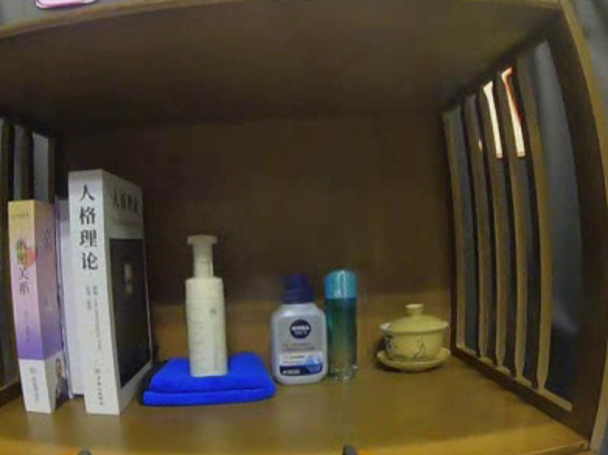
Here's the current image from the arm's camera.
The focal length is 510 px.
In this image, the thin teal bottle seen at (x=341, y=323) is behind the surface at (x=513, y=142) by roughly 8.2 cm.
From the look of it, the tall white pump bottle seen at (x=206, y=308) is 54.7 cm from the camera.
The soft blue cloth seen at (x=185, y=389) is at a depth of 47.7 cm.
A straight line from the small round lidded cup seen at (x=414, y=337) to the surface at (x=531, y=415) would be 19.4 cm long.
The distance from the camera to the surface at (x=401, y=235) exceeds that to the small round lidded cup seen at (x=414, y=337) by 11.0 cm.
Of the surface at (x=513, y=429) and the surface at (x=355, y=368), the one nearer the lens is the surface at (x=513, y=429).
The surface at (x=531, y=415) appears at a camera distance of 39.2 cm.
The distance from the camera to the surface at (x=384, y=154) is 68.6 cm.
